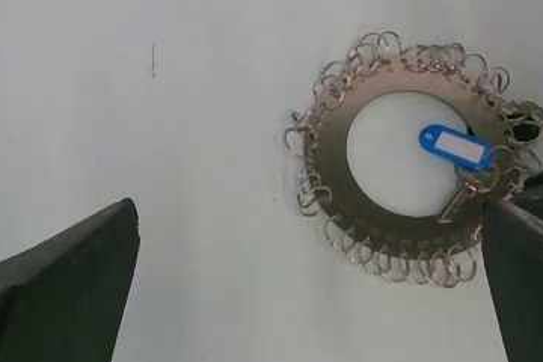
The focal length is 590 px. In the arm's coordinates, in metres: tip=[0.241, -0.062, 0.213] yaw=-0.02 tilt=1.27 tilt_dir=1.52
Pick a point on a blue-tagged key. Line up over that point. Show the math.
Blue-tagged key: at (468, 151)
Where the gripper would land: (283, 312)
Error right in the picture ~ 0.117 m
Error up in the picture ~ 0.098 m
Picture right, in the arm's axes = (cos(yaw), sin(yaw)) = (cos(-0.02), sin(-0.02)) = (1.000, -0.020)
Picture up, in the arm's axes = (-sin(yaw), cos(yaw)) = (0.020, 1.000)
Move = error right * picture right + error up * picture up = 0.117 * (1.000, -0.020) + 0.098 * (0.020, 1.000) = (0.119, 0.096) m
Goal = tip + move = (0.241, -0.062) + (0.119, 0.096) = (0.360, 0.034) m
Distance to move = sqrt(0.119**2 + 0.096**2) = 0.153 m
Already lined up (within 0.02 m)? 0.153 >= 0.02, so no
